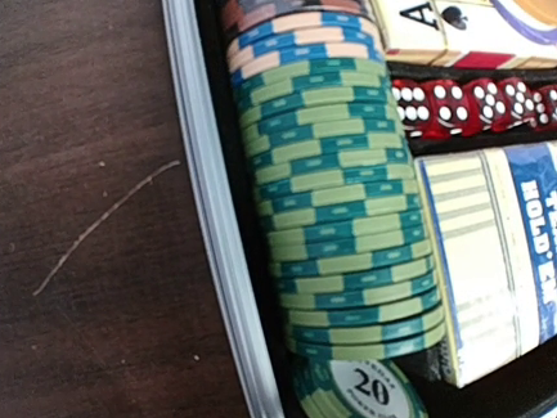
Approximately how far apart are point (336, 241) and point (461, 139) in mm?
66

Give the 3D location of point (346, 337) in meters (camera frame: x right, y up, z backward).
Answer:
(0.014, -0.026, -0.084)

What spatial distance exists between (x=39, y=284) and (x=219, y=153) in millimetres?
63

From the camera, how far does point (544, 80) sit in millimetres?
140

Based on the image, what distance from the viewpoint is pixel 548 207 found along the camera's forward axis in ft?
0.40

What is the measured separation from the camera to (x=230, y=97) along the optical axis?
0.323ft

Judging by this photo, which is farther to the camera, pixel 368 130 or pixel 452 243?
pixel 452 243

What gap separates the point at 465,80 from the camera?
0.13 m

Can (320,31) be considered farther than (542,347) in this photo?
No

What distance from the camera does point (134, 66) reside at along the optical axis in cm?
12.0

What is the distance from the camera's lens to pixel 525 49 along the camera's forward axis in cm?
13.1

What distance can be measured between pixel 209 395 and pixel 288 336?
0.126 feet

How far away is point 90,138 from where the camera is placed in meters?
0.11

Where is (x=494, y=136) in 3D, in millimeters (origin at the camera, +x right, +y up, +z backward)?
(71, 25, -130)

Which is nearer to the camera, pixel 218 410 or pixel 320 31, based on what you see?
pixel 320 31

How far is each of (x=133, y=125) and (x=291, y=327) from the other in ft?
0.23

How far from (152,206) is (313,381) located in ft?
0.21

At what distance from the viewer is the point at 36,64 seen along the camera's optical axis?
11.1 centimetres

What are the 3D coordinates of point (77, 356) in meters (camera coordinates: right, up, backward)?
(-0.055, -0.039, -0.105)

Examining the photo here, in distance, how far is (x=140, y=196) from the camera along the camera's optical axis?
0.12m
